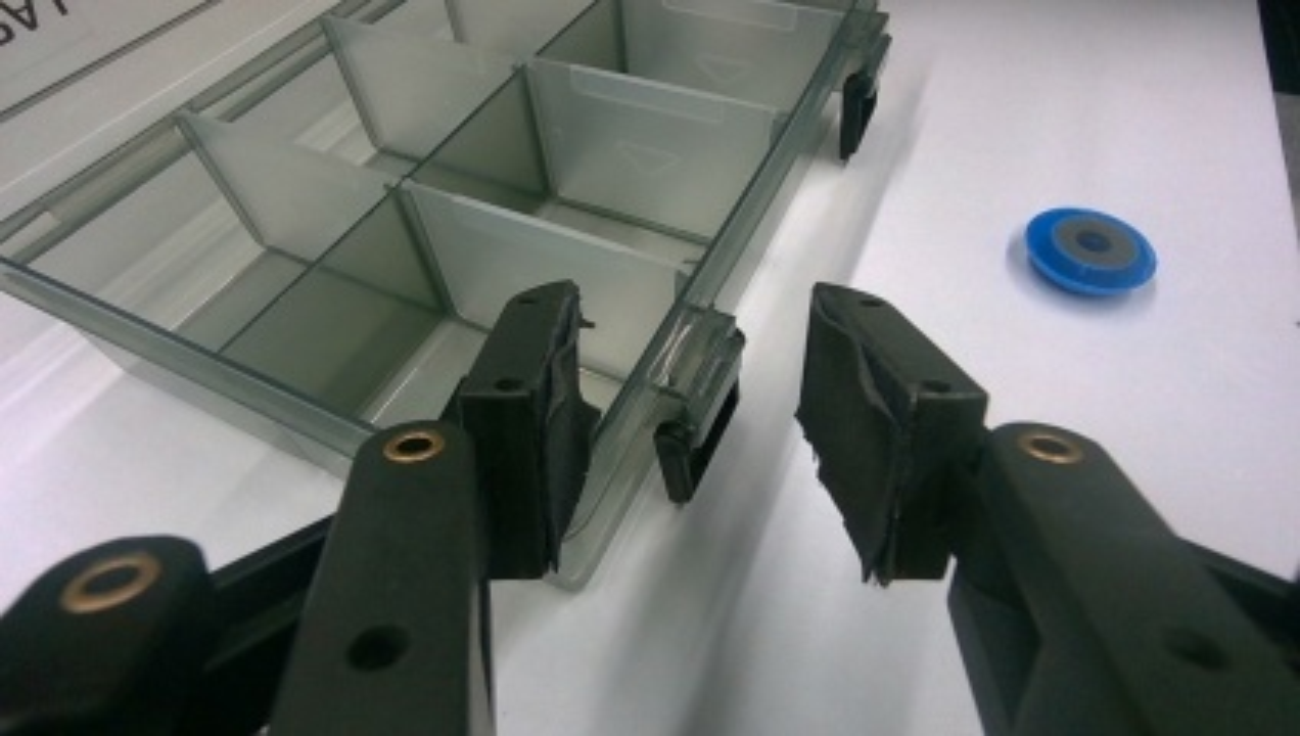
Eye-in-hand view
Please work out how wide the small blue disc is.
approximately 0.028m

